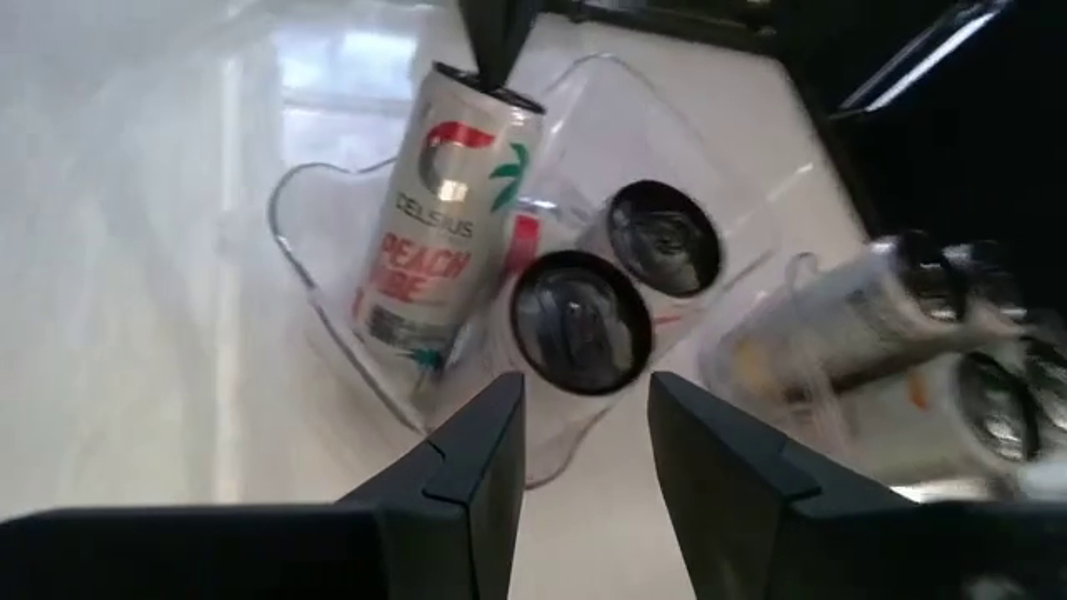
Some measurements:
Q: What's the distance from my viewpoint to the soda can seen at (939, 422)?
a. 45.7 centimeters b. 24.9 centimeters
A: b. 24.9 centimeters
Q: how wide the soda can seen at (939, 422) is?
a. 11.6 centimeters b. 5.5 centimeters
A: b. 5.5 centimeters
